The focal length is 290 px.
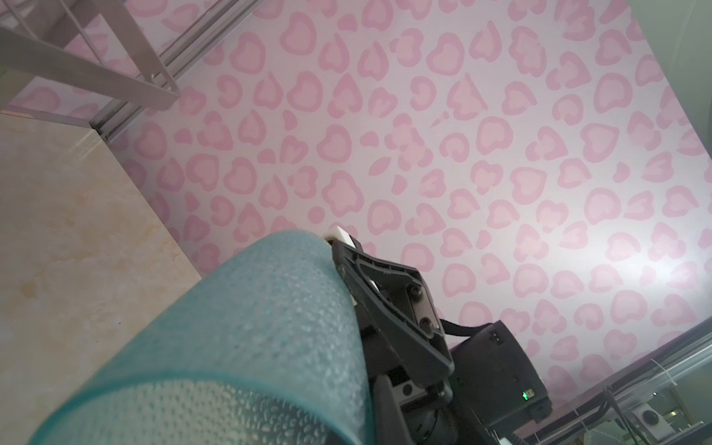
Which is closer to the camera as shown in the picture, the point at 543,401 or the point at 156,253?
the point at 543,401

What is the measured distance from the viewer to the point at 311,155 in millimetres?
601

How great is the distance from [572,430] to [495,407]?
0.588m

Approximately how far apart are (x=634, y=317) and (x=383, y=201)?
578 millimetres

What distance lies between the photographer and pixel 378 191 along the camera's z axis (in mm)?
601

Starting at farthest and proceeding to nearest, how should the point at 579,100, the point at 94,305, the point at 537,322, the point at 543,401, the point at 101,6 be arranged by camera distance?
the point at 537,322
the point at 579,100
the point at 94,305
the point at 543,401
the point at 101,6

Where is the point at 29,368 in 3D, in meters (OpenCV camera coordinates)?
(-0.327, 0.137, 0.303)

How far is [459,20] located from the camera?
1.785 ft

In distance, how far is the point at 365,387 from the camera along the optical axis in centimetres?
8.1

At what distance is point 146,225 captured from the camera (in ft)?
1.760

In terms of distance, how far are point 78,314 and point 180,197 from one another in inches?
12.17

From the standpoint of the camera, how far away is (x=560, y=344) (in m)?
0.615

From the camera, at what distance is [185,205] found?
2.080 ft

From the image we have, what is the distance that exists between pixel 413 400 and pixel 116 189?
0.598m

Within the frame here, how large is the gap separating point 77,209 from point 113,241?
61 mm

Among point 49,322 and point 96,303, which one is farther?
point 96,303

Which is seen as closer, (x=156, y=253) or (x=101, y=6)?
(x=101, y=6)

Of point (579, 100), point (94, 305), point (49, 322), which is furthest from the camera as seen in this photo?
point (579, 100)

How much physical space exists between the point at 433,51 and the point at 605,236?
492 millimetres

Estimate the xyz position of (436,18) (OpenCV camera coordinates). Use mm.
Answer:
(150, -356, 546)

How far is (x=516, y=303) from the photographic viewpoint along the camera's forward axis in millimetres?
610

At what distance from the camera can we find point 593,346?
24.02 inches

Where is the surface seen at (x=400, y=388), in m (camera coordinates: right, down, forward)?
(0.026, 0.090, 0.168)
